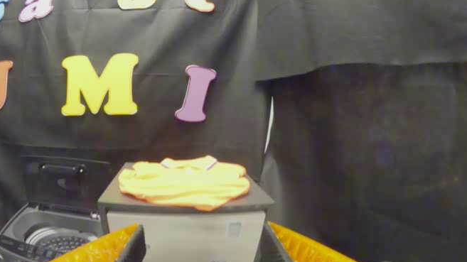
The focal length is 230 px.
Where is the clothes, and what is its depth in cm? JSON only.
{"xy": [185, 183], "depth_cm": 48.5}
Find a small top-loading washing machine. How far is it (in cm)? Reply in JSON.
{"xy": [50, 234], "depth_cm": 61.8}
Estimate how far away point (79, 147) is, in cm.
93.9
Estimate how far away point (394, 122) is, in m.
0.42
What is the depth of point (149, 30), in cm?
91.2
